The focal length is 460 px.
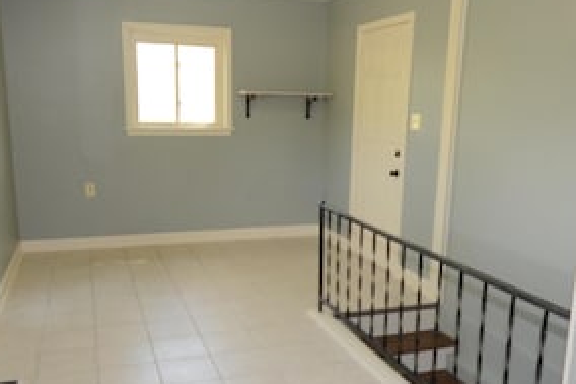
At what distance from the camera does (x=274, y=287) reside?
12.0 feet

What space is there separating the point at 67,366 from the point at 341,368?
1.47 metres

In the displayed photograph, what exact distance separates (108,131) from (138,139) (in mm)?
288

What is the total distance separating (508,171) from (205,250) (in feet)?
9.04

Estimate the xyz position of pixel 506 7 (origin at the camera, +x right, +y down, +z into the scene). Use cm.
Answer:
(130, -113, 270)

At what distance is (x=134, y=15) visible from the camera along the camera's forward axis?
13.2 ft

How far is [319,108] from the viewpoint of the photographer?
492 centimetres

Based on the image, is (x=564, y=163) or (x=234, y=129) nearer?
(x=564, y=163)

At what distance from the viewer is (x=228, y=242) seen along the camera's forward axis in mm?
4727

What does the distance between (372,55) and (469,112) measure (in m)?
1.30

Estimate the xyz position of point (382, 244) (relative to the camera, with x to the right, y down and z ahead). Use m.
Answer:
(0.81, 0.43, 4.15)

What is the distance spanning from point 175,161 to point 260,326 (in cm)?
208

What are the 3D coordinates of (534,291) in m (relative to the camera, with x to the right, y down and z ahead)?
(1.40, 0.54, 2.77)

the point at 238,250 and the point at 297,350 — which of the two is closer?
the point at 297,350

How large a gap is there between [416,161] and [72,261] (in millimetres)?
3073

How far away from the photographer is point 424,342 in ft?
11.1

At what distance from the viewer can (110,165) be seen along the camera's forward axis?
426 cm

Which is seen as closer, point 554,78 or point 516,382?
point 554,78

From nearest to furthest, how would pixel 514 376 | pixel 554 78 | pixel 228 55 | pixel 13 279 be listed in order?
pixel 554 78, pixel 514 376, pixel 13 279, pixel 228 55

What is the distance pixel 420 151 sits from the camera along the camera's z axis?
360 cm

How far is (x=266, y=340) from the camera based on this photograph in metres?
2.85

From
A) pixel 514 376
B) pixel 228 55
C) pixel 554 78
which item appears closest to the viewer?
pixel 554 78

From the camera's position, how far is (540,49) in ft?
8.29
